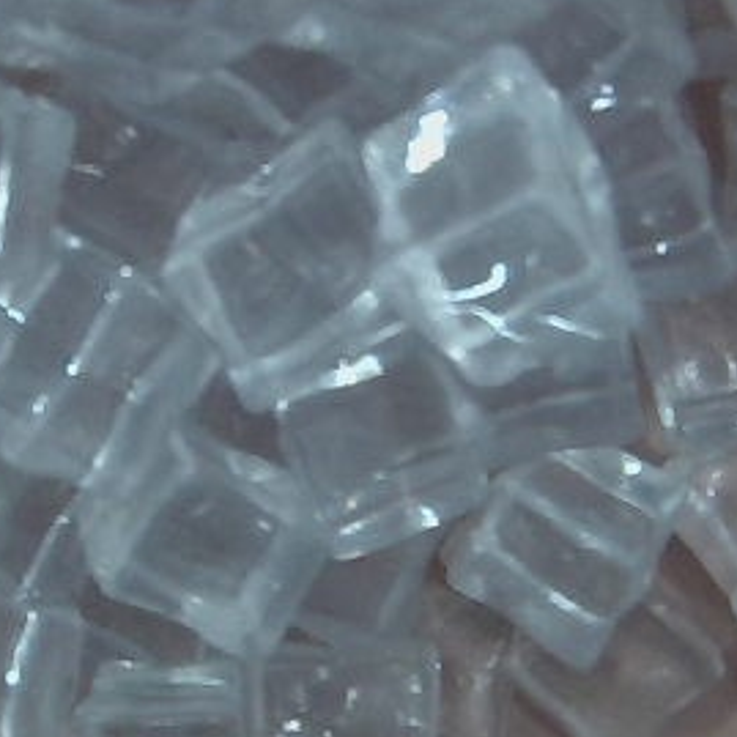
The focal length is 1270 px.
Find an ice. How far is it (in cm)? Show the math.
Pixel: (571, 532)
Endpoints: (510, 619), (623, 454)
Span in pixels = √((623 − 510)² + (619 − 454)²) = 200 px
Actual span ≈ 2.7 cm
Depth = focal length × actual span / span in pixels = 1270 × 2.7 / 200 = 17.1 cm
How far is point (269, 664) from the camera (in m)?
0.169
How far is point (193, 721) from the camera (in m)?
0.166
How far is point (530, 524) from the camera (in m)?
0.168
